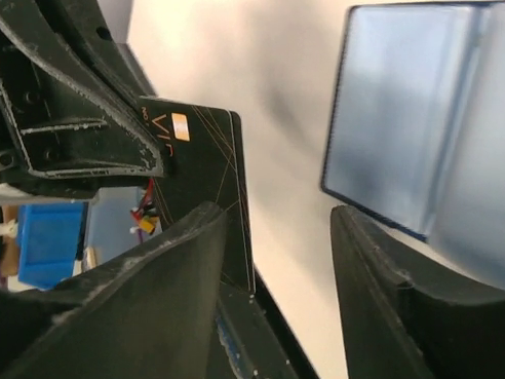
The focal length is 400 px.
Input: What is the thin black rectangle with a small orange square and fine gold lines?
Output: It looks like a payment card.
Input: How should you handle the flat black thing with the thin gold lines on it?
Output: Grip it lightly by its edges and avoid bending it.
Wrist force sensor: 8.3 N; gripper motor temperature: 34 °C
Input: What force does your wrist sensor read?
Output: 8.3 N
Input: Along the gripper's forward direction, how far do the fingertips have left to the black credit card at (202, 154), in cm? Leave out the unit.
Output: 2.5
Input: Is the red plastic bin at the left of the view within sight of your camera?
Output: Yes, but the bin is blue.
